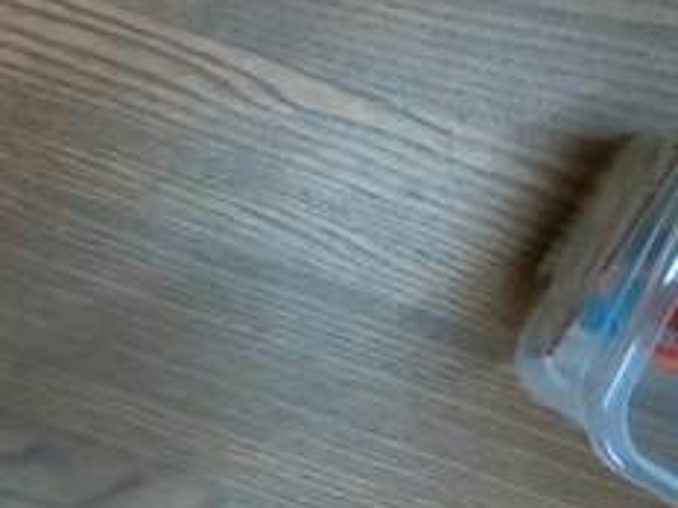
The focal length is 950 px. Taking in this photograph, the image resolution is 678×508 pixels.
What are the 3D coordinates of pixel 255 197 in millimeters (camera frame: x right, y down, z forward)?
(-32, -21, 354)

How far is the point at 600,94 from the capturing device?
37.8 centimetres

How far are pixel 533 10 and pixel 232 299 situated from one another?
0.159 m

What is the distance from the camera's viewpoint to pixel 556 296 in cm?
36.6

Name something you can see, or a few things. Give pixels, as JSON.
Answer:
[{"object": "container", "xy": [650, 392]}]

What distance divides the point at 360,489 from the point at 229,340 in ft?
0.249

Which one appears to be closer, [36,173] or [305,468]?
[36,173]

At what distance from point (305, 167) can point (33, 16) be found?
115mm

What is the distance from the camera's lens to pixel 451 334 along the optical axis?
1.214ft

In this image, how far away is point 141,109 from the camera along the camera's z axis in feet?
1.130

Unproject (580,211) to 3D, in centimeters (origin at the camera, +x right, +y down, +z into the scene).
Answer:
(9.1, -1.6, 37.9)

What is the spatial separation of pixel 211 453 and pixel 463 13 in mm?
191

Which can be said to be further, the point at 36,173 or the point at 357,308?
the point at 357,308

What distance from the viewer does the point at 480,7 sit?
36.8 cm

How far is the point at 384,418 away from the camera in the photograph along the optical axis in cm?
36.6

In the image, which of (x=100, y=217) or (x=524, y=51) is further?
(x=524, y=51)

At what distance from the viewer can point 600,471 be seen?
0.384 metres

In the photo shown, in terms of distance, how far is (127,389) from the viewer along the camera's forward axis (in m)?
0.347
